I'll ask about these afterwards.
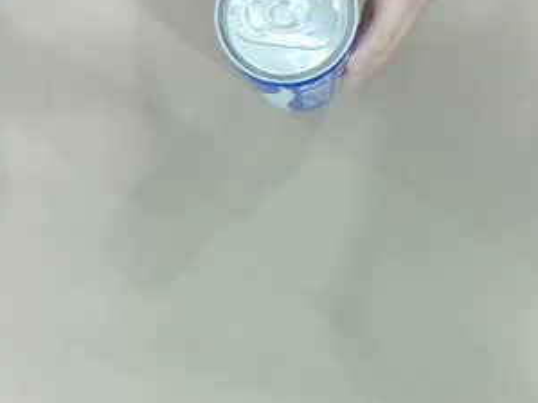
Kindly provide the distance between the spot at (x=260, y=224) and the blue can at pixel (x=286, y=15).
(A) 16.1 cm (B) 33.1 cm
A
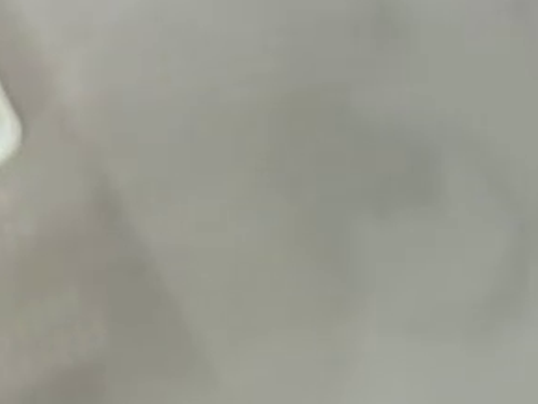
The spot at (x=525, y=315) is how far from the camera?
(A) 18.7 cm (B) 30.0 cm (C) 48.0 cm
B
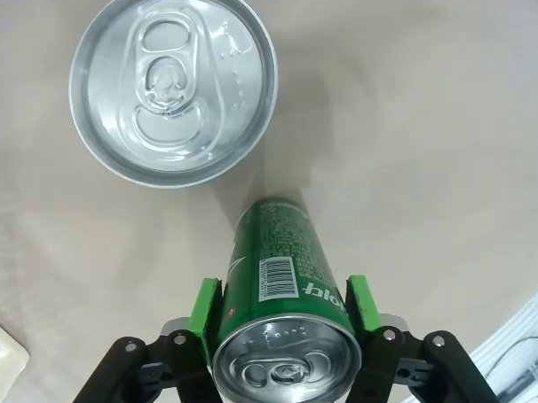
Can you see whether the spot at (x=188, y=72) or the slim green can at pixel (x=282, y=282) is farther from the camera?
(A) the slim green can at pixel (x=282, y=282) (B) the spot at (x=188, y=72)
A
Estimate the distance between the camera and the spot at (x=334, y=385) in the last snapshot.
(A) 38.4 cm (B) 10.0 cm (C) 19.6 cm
B
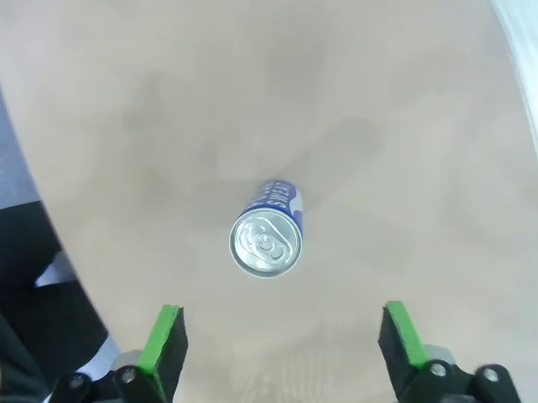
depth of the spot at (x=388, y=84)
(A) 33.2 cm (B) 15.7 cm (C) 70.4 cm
A
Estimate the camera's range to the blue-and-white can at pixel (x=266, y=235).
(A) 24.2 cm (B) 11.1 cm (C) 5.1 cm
A
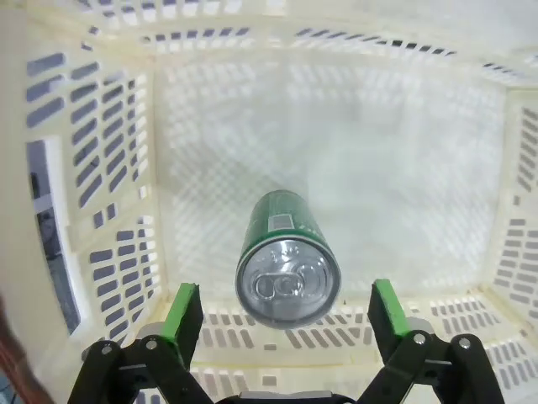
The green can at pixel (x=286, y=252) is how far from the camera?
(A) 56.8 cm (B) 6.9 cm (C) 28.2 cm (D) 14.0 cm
D
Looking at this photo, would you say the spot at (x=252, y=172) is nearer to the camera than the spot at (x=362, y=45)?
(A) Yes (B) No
B
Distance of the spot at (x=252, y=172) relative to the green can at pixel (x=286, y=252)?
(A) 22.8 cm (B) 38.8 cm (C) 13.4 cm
C
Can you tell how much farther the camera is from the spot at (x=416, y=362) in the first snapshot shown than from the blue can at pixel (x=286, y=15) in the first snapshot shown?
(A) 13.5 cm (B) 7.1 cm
A
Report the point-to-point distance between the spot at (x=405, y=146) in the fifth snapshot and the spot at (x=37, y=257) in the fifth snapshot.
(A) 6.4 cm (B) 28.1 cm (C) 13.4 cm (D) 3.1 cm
B
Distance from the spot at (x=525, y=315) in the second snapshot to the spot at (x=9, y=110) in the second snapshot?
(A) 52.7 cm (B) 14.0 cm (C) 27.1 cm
C
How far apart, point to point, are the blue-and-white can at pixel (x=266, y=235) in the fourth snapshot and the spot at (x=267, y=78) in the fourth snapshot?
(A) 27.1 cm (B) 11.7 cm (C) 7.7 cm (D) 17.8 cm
D
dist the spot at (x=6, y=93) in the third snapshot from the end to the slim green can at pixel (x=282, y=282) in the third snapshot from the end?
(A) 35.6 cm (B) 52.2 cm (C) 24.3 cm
C
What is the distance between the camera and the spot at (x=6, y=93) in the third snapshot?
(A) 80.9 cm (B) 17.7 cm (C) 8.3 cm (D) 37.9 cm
B
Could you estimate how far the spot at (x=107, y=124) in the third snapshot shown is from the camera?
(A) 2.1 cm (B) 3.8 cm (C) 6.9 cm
C
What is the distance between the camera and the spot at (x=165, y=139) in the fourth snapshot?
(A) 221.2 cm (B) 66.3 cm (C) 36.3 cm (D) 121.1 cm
C
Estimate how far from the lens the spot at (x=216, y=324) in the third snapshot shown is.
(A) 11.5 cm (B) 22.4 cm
A
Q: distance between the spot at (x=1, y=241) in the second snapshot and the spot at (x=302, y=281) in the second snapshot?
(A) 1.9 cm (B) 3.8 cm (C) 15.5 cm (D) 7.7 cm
C
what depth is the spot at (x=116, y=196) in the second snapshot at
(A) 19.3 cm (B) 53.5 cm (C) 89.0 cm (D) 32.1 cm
D
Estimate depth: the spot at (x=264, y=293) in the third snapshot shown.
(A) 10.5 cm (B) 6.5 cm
A
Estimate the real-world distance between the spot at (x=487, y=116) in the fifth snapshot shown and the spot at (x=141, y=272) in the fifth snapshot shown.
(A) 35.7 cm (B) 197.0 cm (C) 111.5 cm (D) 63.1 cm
A
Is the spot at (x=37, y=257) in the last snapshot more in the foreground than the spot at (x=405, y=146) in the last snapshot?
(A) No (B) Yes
B
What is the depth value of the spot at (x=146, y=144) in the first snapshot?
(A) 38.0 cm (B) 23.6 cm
A
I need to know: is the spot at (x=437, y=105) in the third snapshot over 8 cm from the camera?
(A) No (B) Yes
B
